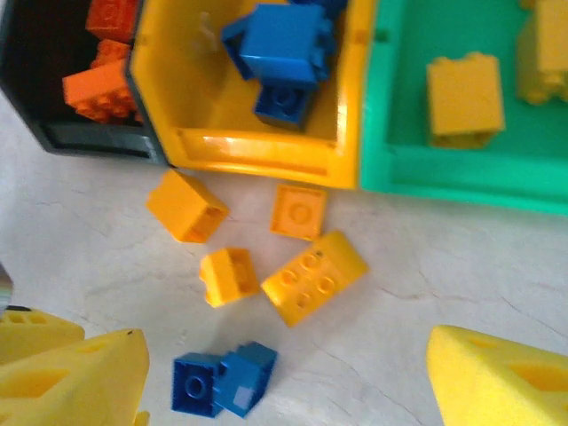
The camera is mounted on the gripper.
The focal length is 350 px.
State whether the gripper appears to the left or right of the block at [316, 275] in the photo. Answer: left
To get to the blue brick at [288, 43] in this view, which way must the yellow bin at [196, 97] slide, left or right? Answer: right
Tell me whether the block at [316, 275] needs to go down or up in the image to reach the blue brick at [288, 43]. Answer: up
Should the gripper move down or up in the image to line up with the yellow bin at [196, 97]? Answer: up
